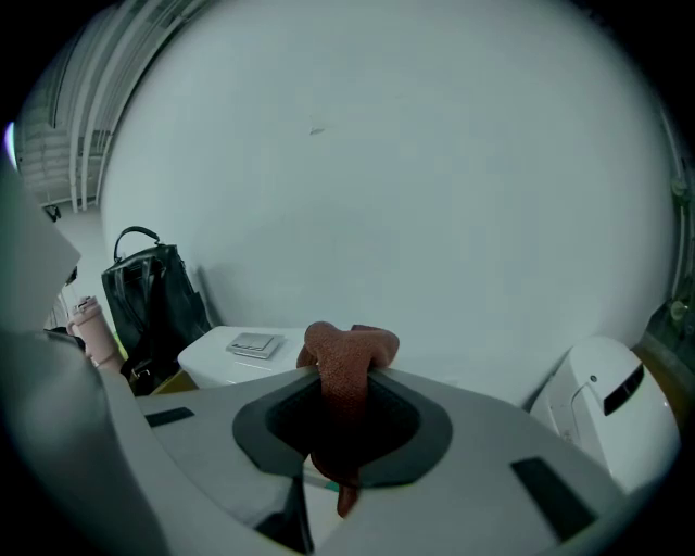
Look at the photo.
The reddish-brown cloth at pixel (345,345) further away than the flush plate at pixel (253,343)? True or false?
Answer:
false
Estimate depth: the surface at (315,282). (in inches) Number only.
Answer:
12.5
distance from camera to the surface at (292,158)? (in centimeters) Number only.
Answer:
25.4
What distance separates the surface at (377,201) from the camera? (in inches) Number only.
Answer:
9.7
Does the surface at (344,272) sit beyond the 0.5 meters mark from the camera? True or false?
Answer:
false
